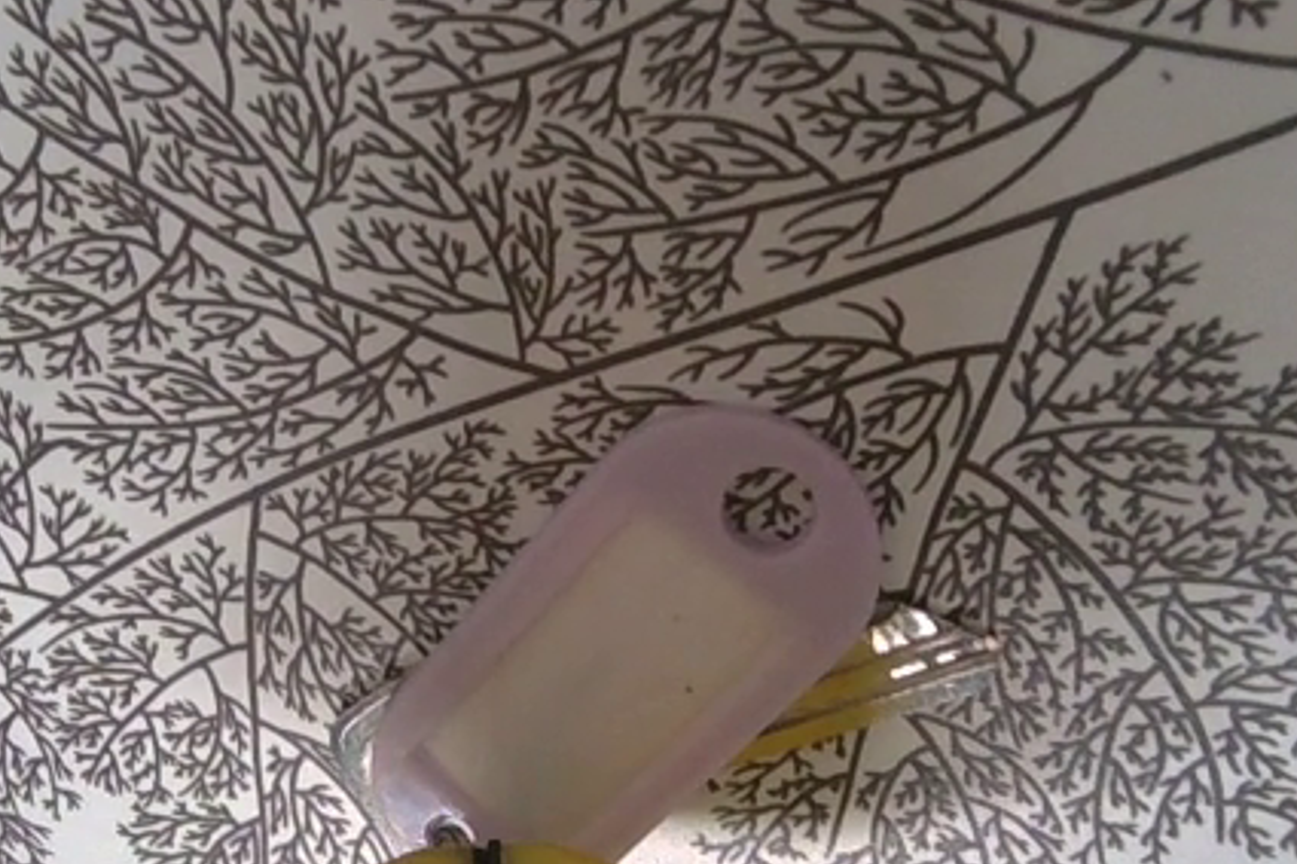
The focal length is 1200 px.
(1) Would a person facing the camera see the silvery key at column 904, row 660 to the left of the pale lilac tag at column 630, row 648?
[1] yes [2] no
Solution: 1
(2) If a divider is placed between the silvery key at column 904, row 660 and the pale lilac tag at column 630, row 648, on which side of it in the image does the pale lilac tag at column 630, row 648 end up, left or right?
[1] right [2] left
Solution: 2
